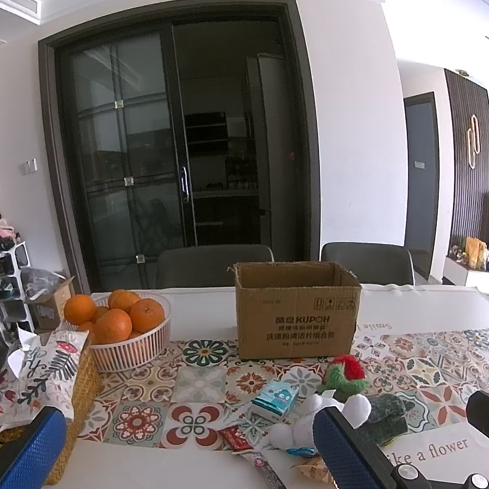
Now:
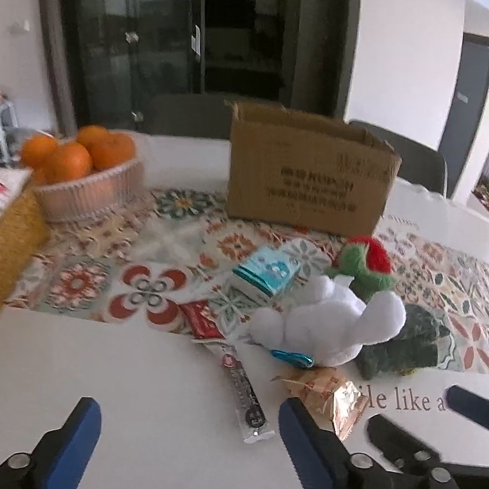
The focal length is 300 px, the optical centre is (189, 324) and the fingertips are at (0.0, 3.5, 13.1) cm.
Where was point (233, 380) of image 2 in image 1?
[264, 473]
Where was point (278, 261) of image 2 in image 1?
[283, 389]
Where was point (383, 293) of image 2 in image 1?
[353, 396]
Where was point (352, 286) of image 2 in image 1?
[335, 395]
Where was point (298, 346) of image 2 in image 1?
[304, 443]
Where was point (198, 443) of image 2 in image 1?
out of view
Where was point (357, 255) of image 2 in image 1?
[337, 373]
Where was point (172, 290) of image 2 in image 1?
[210, 421]
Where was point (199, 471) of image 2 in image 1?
out of view
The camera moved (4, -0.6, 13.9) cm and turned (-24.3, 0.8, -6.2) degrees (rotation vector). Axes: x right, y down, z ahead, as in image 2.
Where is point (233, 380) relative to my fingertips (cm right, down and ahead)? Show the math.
In image 1: (264, 473)
Lens distortion: too large to triangulate
Estimated depth ≈ 25.4 cm
Right of the camera ≈ 3.8 cm
Down from the camera ≈ 4.9 cm
From the fingertips = (right, down, depth) - fingertips = (3.8, 4.9, 25.4) - (0.0, 3.5, 13.1) = (3.8, 1.4, 12.3) cm
Between the fingers? no
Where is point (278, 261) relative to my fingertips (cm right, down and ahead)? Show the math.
In image 1: (283, 389)
Lens distortion: small
Corrected for the turn = (283, 389) rotated by (24.3, -0.8, 6.2) degrees = (277, 270)
Shift in y = 270 - 261 = 9 px, too small to triangulate
Estimated depth ≈ 32.7 cm
Right of the camera ≈ 10.2 cm
Down from the camera ≈ -7.2 cm
From the fingertips = (right, down, depth) - fingertips = (10.2, -7.2, 32.7) - (0.0, 3.5, 13.1) = (10.2, -10.7, 19.6) cm
Between the fingers? no
